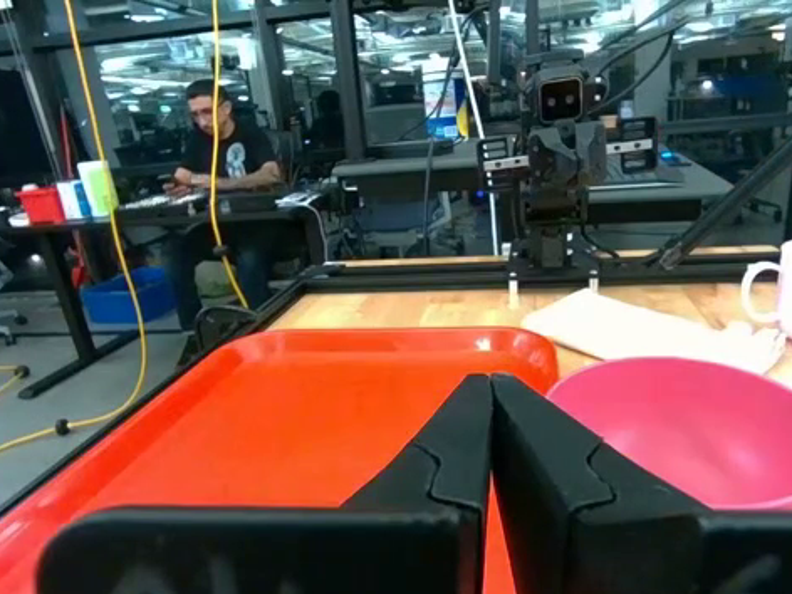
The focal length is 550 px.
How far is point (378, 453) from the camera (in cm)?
41.8
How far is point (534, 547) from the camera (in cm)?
7.8
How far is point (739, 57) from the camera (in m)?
3.402
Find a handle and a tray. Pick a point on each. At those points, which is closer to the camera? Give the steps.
Handle: at (762, 317), depth ≈ 54.5 cm
Tray: at (289, 416), depth ≈ 47.9 cm
Depths: 47.9 < 54.5
Closer to the camera: tray
